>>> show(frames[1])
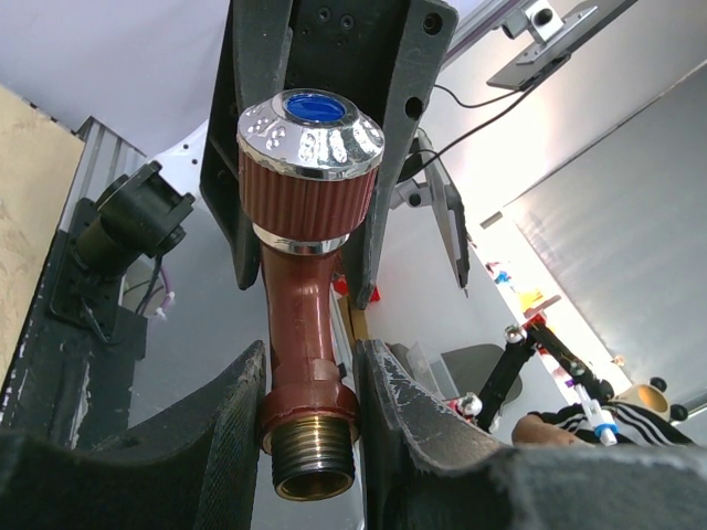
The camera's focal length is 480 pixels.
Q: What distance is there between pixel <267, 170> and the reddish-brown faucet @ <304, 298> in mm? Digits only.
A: 41
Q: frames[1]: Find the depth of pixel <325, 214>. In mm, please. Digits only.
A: 120
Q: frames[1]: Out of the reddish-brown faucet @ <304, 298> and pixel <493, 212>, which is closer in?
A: reddish-brown faucet @ <304, 298>
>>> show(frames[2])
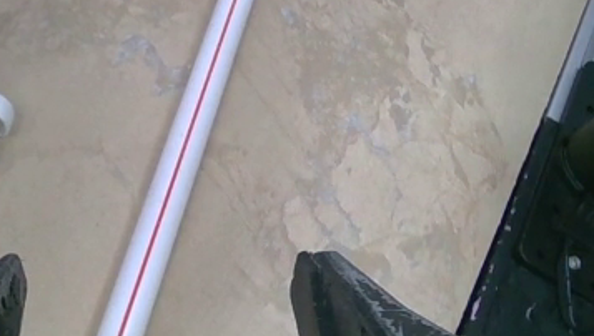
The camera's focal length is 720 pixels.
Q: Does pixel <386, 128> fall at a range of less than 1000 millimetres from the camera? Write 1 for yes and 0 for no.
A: 1
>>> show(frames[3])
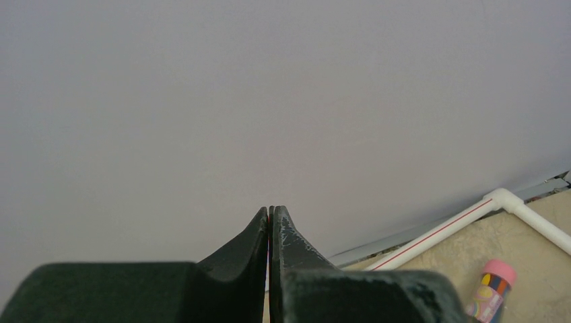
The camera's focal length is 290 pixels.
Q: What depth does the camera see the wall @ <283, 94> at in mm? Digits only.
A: 307
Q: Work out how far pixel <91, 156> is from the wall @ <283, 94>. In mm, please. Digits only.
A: 204
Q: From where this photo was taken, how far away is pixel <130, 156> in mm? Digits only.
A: 301
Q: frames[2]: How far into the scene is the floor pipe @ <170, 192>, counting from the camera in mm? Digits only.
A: 435
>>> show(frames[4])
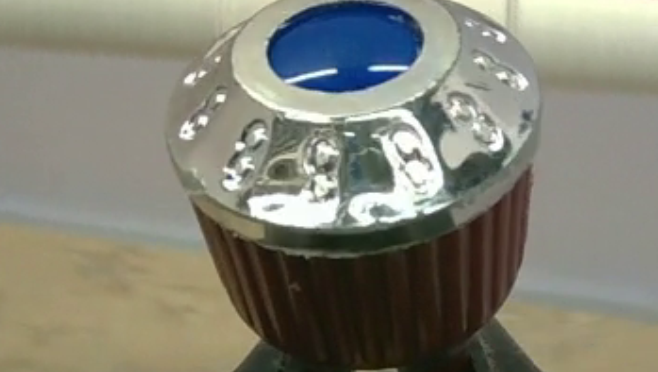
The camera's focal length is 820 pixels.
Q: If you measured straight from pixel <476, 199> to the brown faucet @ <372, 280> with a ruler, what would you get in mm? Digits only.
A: 13
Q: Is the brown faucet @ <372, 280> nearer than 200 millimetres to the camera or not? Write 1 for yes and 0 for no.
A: 1
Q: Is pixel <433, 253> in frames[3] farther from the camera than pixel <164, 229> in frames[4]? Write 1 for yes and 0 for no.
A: 0
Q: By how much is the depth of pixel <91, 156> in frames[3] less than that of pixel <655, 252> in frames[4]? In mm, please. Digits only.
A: 374
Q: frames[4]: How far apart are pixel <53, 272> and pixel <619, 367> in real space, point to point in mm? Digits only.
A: 455
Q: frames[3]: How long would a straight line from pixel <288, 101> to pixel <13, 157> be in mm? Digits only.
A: 267
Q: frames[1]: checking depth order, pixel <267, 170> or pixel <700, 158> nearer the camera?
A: pixel <267, 170>
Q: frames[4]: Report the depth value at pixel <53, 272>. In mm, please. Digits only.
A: 675
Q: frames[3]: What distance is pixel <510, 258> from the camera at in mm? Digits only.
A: 496
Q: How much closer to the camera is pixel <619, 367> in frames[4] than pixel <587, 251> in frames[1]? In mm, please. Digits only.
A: 2093
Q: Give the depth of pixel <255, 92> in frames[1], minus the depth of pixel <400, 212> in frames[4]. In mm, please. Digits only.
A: 94
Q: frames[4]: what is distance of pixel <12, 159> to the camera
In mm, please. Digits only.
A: 724
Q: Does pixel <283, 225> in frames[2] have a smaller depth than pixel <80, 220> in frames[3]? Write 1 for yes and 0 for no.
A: 0
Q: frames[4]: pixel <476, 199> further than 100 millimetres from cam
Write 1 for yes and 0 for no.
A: 0
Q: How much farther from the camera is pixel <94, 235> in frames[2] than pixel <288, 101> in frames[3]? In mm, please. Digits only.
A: 109
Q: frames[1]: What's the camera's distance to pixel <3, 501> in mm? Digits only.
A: 34
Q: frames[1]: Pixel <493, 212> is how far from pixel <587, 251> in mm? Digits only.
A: 670
